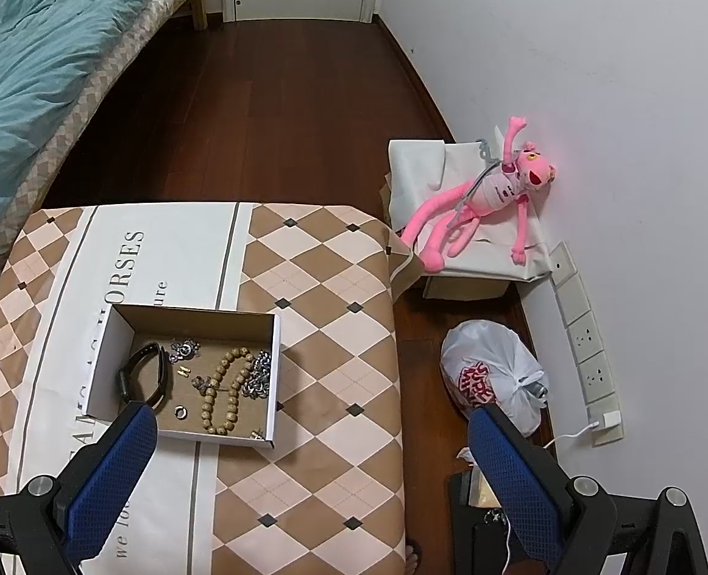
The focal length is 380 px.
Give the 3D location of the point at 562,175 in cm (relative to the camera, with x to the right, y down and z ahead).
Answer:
(47.3, -24.9, 72.3)

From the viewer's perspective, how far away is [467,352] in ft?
2.622

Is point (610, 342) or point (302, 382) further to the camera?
point (610, 342)

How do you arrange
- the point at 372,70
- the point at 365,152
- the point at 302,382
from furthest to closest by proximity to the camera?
the point at 372,70 > the point at 365,152 > the point at 302,382

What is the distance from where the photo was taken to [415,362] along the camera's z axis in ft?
2.911

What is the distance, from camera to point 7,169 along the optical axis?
1.331 feet

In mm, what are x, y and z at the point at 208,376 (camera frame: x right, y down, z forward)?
(-153, 95, 369)

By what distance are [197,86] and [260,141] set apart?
0.538 m

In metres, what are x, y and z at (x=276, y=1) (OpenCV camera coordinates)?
(-0.414, -1.759, 1.774)

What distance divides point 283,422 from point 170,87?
1645mm

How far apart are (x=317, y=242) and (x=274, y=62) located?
153.9 cm

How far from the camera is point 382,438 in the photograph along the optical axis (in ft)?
1.206

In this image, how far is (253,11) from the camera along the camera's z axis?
1812mm

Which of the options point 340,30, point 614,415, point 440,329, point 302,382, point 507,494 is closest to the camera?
point 507,494

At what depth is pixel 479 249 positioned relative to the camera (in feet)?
2.785

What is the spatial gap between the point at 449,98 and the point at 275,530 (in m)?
1.393

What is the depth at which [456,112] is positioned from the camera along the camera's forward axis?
1.202 m

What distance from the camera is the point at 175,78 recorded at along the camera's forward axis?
142.7cm

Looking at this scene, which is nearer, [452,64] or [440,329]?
[440,329]

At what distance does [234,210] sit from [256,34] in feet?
6.189

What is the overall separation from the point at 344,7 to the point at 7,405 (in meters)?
2.507

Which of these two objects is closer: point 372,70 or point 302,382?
point 302,382

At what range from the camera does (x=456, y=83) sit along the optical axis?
3.840 ft
